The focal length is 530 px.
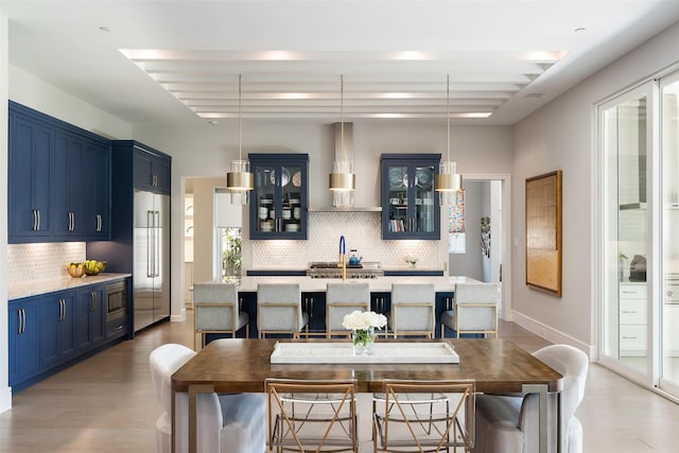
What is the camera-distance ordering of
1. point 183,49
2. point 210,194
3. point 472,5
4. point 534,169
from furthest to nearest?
point 210,194 → point 534,169 → point 183,49 → point 472,5

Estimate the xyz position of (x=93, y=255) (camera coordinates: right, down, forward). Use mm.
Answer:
(-3194, 373, 6934)

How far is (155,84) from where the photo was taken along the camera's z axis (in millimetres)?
5953

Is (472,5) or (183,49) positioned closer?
(472,5)

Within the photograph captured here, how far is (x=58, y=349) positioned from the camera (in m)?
5.15

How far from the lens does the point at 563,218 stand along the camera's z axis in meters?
6.32

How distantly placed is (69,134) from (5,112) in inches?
66.1

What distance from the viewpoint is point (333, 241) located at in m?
8.34

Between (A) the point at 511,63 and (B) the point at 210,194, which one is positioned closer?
(A) the point at 511,63

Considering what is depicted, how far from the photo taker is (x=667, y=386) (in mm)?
4398

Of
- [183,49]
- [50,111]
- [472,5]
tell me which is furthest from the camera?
[50,111]

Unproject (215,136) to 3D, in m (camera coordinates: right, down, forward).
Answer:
(-1.95, -1.43, 8.43)

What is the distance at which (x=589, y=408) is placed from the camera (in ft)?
13.5

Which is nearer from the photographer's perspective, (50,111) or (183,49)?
(183,49)

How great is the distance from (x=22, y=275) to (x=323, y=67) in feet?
12.4

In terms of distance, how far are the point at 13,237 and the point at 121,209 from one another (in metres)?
2.14

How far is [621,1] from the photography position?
3.80 metres

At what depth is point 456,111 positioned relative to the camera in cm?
739

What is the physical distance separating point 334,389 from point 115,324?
497 centimetres

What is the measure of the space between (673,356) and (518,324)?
3533 millimetres

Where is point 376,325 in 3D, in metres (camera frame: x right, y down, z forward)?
(0.19, 0.52, 2.80)

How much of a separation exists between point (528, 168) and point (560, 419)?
223 inches

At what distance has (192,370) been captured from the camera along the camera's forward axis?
8.44 feet
